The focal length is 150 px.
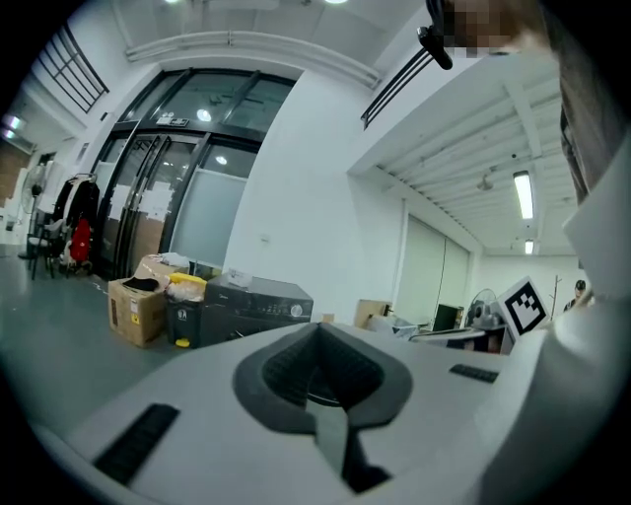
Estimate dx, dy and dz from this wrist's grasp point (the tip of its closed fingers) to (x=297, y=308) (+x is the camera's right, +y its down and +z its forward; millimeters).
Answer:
(-108, 255, 662)

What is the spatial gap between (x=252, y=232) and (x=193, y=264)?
89.9cm

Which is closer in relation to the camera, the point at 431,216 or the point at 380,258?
the point at 380,258

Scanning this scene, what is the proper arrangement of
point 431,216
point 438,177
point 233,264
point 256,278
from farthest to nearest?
point 431,216
point 438,177
point 233,264
point 256,278

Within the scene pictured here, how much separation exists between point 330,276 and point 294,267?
1.511ft

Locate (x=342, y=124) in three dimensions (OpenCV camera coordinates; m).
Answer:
(0.431, -2.031, 1.932)

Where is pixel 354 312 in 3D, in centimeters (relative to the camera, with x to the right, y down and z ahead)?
(52.0, 81.6, 187.7)

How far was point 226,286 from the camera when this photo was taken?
0.673 metres

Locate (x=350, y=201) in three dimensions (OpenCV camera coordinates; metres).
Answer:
(0.466, -0.668, 1.903)

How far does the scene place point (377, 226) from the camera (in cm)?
203.8

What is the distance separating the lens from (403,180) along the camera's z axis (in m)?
2.133

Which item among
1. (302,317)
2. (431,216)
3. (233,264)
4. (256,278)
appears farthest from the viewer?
(431,216)

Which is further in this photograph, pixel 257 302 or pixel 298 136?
pixel 298 136

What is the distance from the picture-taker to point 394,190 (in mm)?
2146

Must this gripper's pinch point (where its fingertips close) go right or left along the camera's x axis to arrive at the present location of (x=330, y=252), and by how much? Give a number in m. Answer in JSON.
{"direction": "right", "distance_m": 0.175}

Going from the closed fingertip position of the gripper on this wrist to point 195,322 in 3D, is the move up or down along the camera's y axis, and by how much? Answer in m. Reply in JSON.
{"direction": "down", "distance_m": 0.580}

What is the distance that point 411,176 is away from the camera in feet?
6.329

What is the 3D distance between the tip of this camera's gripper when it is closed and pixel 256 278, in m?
1.108

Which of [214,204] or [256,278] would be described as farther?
[214,204]

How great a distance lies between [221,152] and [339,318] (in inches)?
115.80

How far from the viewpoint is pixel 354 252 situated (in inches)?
74.63

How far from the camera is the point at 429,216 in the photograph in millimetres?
2473

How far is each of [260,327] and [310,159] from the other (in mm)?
1919

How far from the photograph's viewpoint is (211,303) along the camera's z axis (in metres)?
0.635

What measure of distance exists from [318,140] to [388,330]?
8.625 ft

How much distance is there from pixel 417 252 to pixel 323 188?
84.37 inches

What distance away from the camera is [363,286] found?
1929 millimetres
